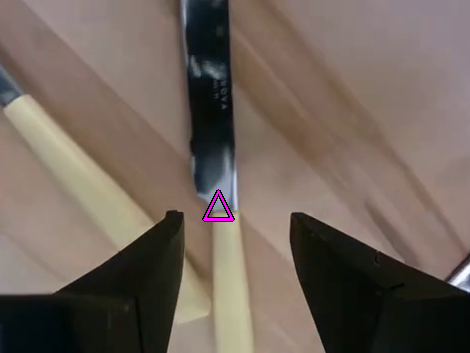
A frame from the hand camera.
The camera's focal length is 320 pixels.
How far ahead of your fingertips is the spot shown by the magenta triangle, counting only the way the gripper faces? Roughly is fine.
17 mm.
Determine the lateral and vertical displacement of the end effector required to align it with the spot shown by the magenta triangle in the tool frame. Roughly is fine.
Shift it 9 mm to the left and 0 mm up.
